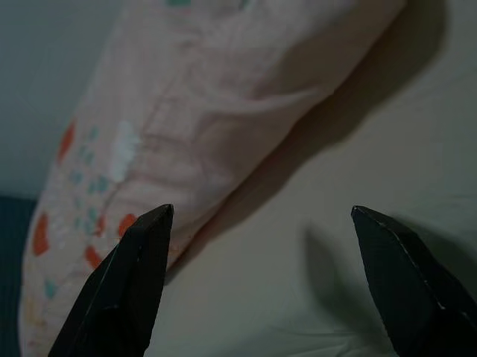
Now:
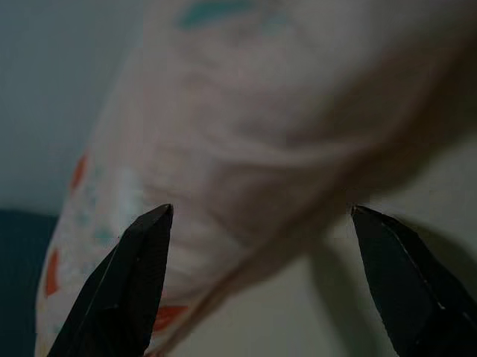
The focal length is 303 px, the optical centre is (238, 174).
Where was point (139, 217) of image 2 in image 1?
on the gripper
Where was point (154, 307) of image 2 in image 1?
on the gripper
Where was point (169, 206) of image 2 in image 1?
on the gripper
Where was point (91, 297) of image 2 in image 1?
on the gripper
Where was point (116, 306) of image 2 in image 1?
on the gripper
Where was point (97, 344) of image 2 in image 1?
on the gripper
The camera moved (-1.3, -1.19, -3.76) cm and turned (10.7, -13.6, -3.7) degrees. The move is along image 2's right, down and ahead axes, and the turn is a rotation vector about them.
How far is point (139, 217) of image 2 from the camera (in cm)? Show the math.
Same point in image 1: it moves with the camera, so can't triangulate
Depth by eye ≈ 9.5 cm
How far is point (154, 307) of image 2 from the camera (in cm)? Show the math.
Same point in image 1: it moves with the camera, so can't triangulate
Depth by eye ≈ 8.6 cm
